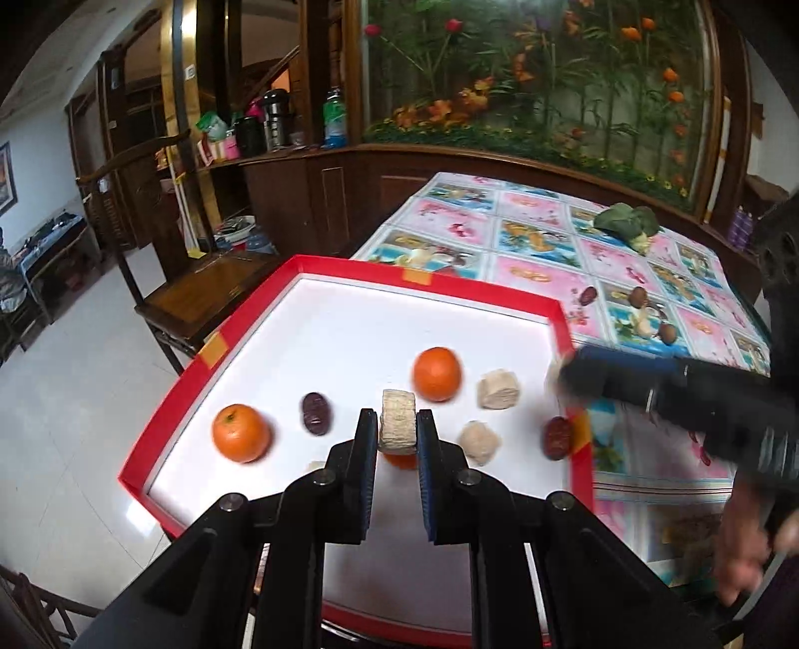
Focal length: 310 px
Q: ok so the table @ (540, 240) and the red date @ (557, 438), which one is further away from the camera in this shot
A: table
Q: Say how far the red-rimmed tray @ (559, 321) is from the green vegetable @ (628, 223). Use millimetres. Number only.
A: 398
Q: Which is at a greater distance from the camera, the green vegetable @ (628, 223) or the dark date @ (316, 413)?
A: green vegetable
Q: From the camera, how far is the pale ridged block @ (397, 418) (millimetres)? Number only.
A: 112
